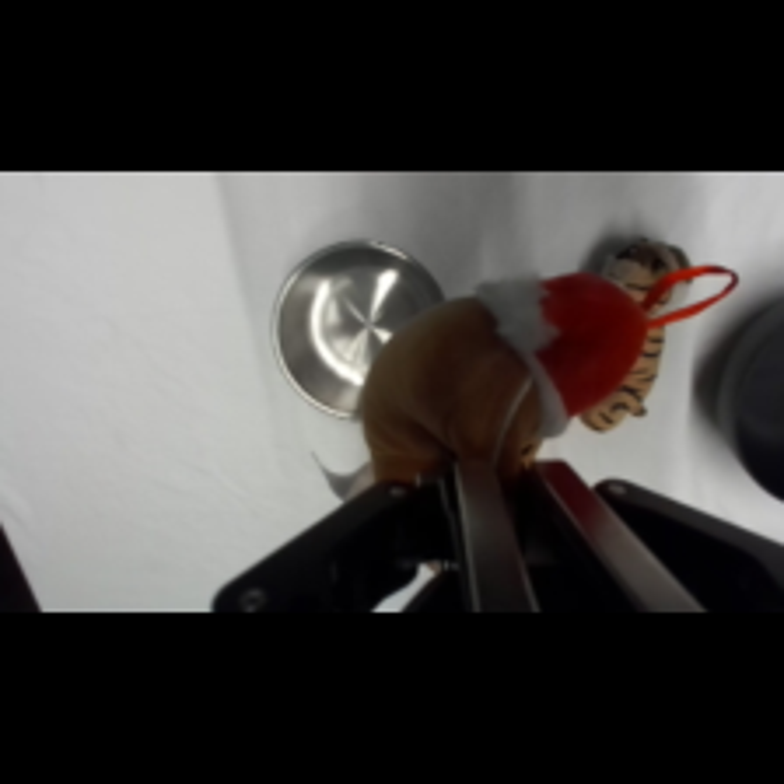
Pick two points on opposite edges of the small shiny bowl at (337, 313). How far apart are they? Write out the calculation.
Actual size: about 13.6 cm
Edges: (295, 382), (395, 251)
Size in pixels = sqrt((395 - 295)^2 + (382 - 251)^2) = 165 px
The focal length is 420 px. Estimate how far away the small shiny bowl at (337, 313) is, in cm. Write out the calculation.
Depth = focal length * actual size / size in pixels = 420 * 13.6 / 165 = 34.6 cm
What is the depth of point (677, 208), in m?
0.312
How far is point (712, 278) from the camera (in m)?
0.323
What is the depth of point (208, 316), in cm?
36.6
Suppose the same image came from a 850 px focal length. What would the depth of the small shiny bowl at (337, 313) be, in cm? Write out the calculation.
Depth = focal length * actual size / size in pixels = 850 * 13.6 / 165 = 70.1 cm
